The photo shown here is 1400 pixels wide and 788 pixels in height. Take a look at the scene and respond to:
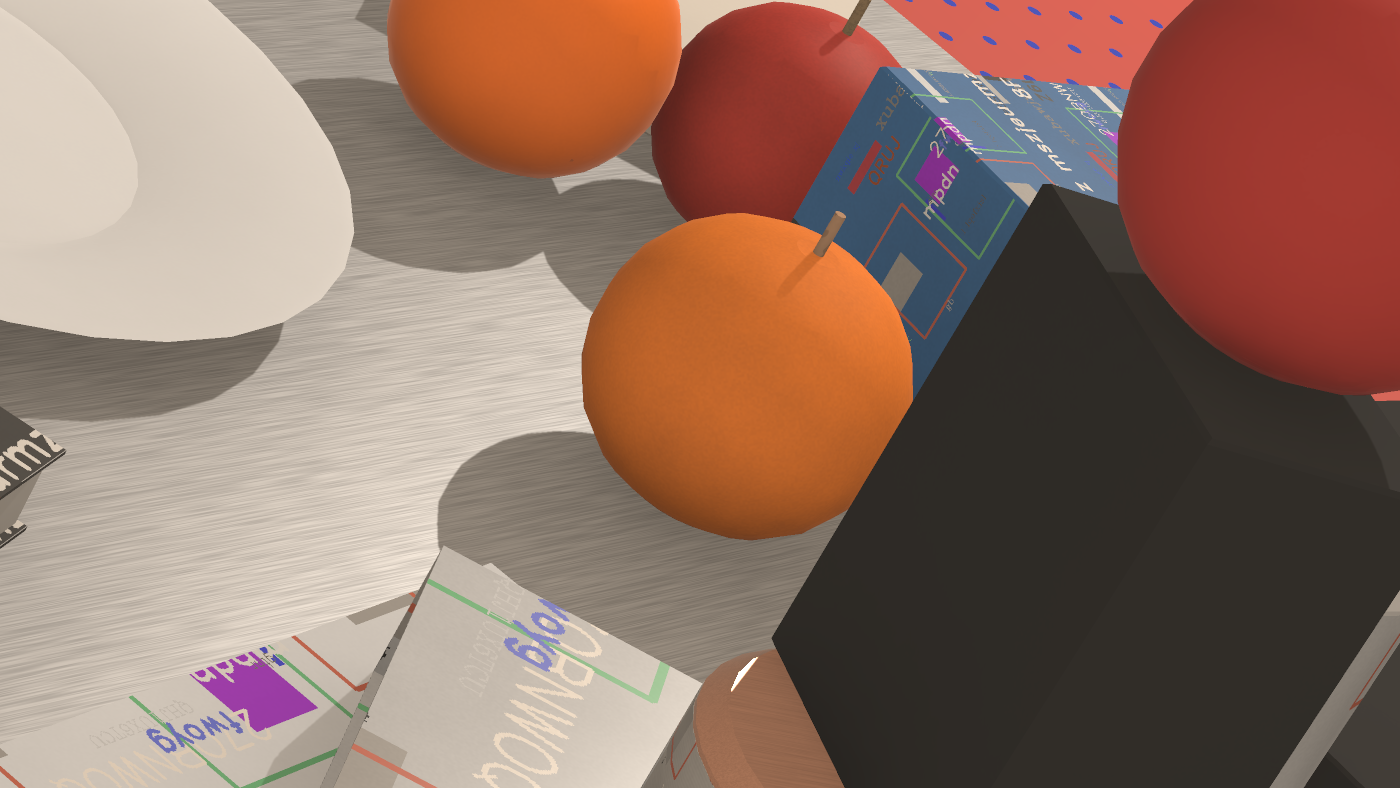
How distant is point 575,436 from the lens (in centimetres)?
110.4

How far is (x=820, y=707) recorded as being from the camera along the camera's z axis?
32.29 inches

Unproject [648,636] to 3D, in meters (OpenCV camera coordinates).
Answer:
(-0.010, 0.049, 1.045)

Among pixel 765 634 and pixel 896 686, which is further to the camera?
pixel 765 634

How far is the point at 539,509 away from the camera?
1.068 metres

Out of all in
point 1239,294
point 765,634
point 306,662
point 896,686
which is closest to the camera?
point 1239,294

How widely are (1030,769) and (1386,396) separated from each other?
1.962 feet

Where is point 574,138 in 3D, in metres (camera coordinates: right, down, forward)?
(-0.029, -0.058, 1.172)

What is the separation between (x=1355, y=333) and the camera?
747mm

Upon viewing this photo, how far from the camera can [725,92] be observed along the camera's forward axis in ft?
3.907

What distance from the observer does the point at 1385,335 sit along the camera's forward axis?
748mm

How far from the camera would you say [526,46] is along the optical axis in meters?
1.159

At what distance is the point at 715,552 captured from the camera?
109.0 cm

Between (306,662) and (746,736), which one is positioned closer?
(746,736)

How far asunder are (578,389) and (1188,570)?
37.8 cm

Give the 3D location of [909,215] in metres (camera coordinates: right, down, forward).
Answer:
(0.046, -0.040, 1.138)

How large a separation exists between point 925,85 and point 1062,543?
0.385 metres

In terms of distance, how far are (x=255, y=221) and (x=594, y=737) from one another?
0.260m

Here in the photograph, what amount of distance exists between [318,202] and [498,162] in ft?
0.273

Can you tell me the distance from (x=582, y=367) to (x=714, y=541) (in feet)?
0.156

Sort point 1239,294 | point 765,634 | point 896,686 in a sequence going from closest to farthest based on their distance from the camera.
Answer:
point 1239,294 < point 896,686 < point 765,634

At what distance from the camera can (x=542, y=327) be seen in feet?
3.742
